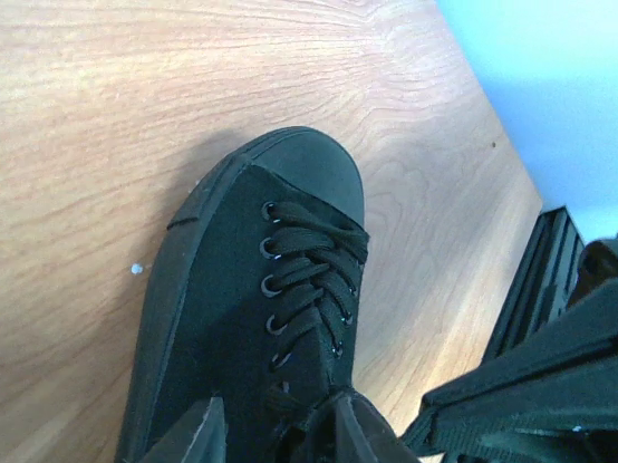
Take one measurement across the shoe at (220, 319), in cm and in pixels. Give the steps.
True size ~ 8.2 cm
Edge pixels: (144, 305), (354, 345)
Size in the image = sqrt((354 - 144)**2 + (345 - 305)**2) = 214 px
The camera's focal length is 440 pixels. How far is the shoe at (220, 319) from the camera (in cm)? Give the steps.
Distance from the camera = focal length * true size / size in the image = 440 * 8.2 / 214 = 16.9 cm
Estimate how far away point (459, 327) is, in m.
0.33
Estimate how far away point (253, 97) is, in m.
0.25
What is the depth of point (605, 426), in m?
0.12
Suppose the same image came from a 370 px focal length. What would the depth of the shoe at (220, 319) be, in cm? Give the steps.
Distance from the camera = focal length * true size / size in the image = 370 * 8.2 / 214 = 14.2 cm
